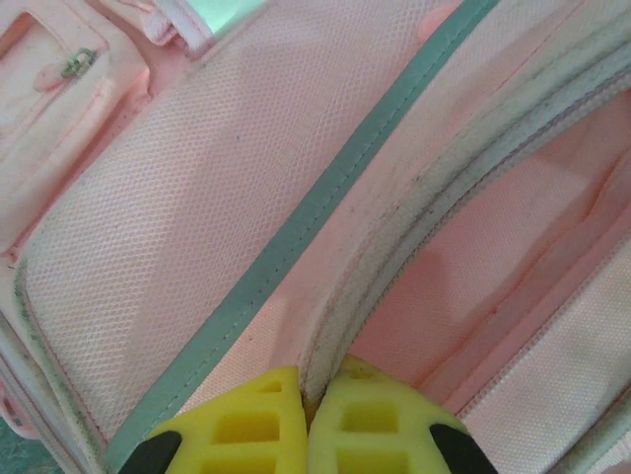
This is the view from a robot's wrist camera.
How far away from the viewer does point x=569, y=448 sit in centimetres? Answer in JSON. Answer: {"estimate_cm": 10.1}
Depth estimate for point x=538, y=457, please. Use centimetres. Answer in JSON. Answer: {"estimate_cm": 10.0}
From the camera, how far is point x=207, y=295 in centimetres? Answer in JSON. Answer: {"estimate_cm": 11.3}
Estimate the camera's range to point x=175, y=318. Use centimetres. Answer in JSON. Answer: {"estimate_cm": 11.2}
What is the depth value of point x=144, y=256 in centimetres? Answer in JSON. Answer: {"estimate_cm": 11.3}
Along the viewing direction, how far away is point x=249, y=317 in centimetres? Answer in JSON. Answer: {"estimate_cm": 11.1}
